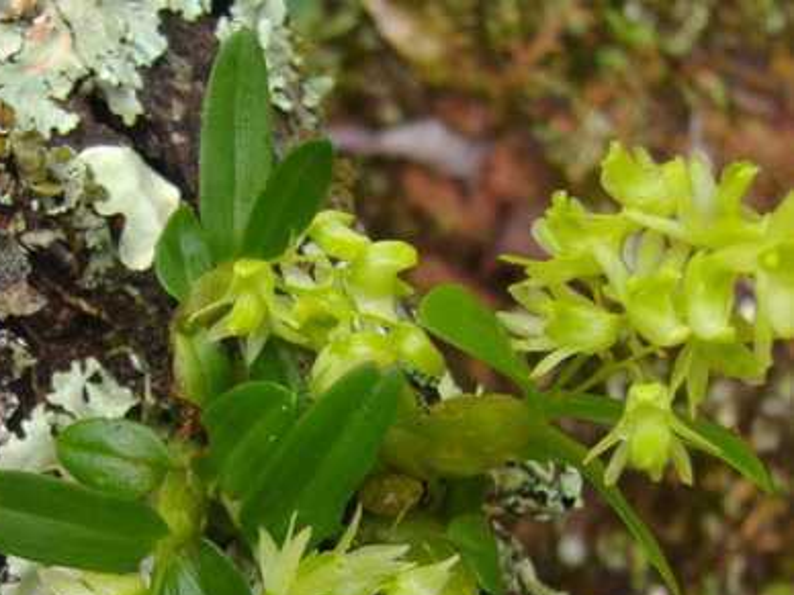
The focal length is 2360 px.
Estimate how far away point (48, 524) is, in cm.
27.5
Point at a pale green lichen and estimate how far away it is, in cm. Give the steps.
Location: (131, 199)
Edge pixels: (111, 146), (150, 264)
Size in pixels = sqrt((150 - 111)^2 + (264 - 146)^2) = 124 px
Physical size ≈ 1.7 cm
Distance from the camera = focal length * physical size / size in pixels = 2360 * 1.7 / 124 = 32.4 cm
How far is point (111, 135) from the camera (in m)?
0.32
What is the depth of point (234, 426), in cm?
28.3
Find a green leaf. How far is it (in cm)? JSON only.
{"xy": [37, 518], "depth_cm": 27.5}
